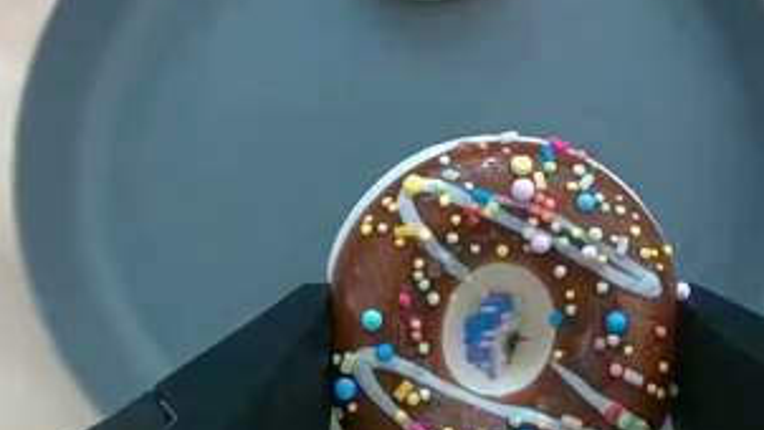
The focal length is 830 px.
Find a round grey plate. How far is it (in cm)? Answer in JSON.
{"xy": [246, 79], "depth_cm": 22.9}
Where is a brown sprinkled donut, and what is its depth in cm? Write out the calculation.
Location: (499, 264)
Edges: (334, 336), (672, 328)
Apparent span = √((672 − 334)² + (336 − 328)²) = 338 px
Actual span ≈ 4.0 cm
Depth = focal length × actual span ÷ apparent span = 830 × 4.0 ÷ 338 = 9.8 cm
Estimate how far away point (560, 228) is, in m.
0.097
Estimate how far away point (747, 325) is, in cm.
9.0
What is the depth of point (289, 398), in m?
0.081
